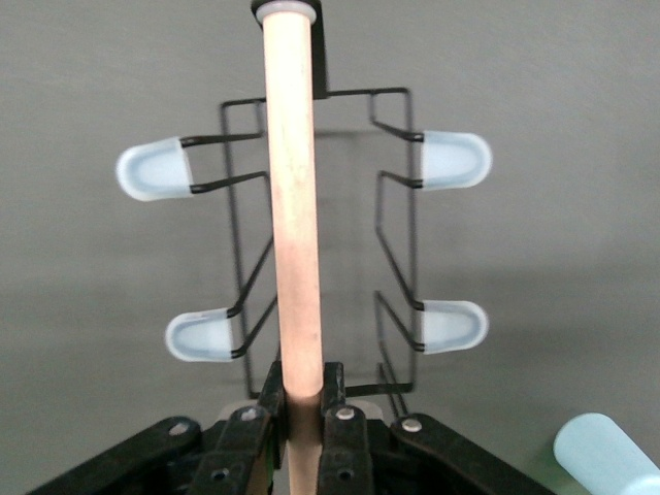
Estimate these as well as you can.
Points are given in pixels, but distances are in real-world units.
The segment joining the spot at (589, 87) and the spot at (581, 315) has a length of 22.4 cm.
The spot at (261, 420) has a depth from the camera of 11.7 cm.
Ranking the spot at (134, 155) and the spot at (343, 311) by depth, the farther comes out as the spot at (343, 311).
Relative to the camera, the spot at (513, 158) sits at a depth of 37.5 cm.
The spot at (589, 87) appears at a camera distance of 36.7 cm.
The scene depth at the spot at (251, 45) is 33.9 cm.
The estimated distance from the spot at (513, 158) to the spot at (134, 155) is 34.4 cm.
